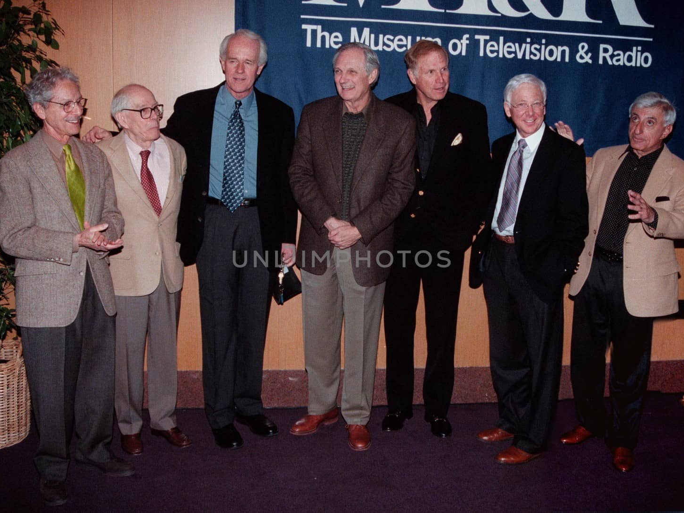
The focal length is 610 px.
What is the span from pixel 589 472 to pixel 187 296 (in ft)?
8.69

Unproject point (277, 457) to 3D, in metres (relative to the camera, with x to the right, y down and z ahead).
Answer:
(-0.36, 1.11, 3.38)

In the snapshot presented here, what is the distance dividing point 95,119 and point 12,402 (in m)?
1.77

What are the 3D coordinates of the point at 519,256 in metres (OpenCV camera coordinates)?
(0.96, 0.00, 3.28)

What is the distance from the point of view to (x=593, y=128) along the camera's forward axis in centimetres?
426

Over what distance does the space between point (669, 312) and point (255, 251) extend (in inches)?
90.6

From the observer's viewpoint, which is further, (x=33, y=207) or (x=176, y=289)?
(x=176, y=289)

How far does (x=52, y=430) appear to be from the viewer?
2880 mm

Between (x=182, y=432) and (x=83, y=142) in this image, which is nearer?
(x=83, y=142)

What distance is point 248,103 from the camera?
3.44 m

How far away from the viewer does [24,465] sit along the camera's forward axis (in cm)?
320

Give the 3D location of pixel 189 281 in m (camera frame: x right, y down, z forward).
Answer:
(-1.02, 0.17, 4.05)

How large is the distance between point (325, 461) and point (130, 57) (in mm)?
2715

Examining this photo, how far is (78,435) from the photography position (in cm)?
311

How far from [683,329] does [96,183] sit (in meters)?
4.21

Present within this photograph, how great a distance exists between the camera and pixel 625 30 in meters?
4.23

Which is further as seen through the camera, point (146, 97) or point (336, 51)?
point (336, 51)

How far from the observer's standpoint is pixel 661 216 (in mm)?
3129

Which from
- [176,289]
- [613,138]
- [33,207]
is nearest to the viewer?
[33,207]

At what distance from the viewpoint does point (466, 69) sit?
407 cm

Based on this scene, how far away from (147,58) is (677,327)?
13.9 ft

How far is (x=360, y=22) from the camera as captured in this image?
3920 mm

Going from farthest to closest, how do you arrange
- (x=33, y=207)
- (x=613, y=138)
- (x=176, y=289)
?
1. (x=613, y=138)
2. (x=176, y=289)
3. (x=33, y=207)
